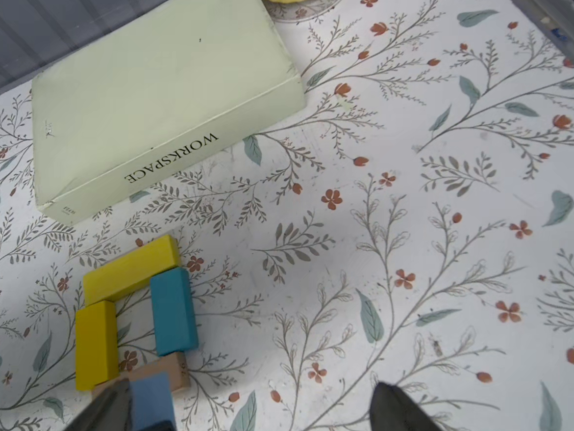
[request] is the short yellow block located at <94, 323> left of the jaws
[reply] Yes
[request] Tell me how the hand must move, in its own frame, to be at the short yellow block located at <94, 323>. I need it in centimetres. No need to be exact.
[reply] Left: 14 centimetres, down: 11 centimetres, forward: 15 centimetres
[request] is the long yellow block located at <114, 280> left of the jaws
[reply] Yes
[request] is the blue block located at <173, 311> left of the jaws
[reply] Yes
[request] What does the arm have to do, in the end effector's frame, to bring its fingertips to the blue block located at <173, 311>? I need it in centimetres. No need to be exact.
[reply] Left: 7 centimetres, down: 9 centimetres, forward: 14 centimetres
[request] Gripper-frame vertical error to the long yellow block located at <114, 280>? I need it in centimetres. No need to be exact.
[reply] Down: 9 centimetres
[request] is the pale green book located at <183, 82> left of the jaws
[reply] Yes
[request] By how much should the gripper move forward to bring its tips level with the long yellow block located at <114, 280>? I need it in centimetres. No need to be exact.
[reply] 17 centimetres
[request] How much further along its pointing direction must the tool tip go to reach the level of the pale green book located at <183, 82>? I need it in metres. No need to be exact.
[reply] 0.28 metres
